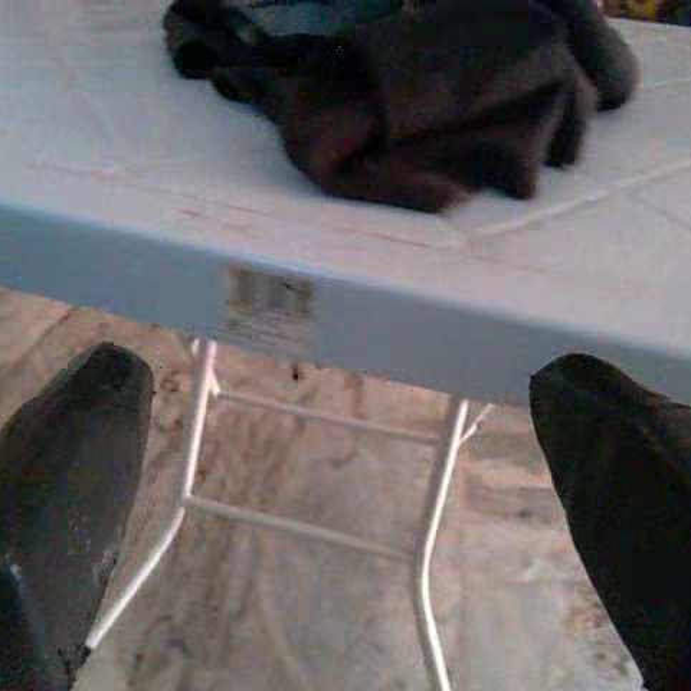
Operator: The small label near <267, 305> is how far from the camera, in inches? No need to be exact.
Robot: 8 in.
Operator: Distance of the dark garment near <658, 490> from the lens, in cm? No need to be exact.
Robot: 7 cm.
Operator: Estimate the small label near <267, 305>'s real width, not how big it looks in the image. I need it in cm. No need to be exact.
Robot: 3 cm.
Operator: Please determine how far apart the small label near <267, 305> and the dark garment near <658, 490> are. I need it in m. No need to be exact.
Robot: 0.15 m.
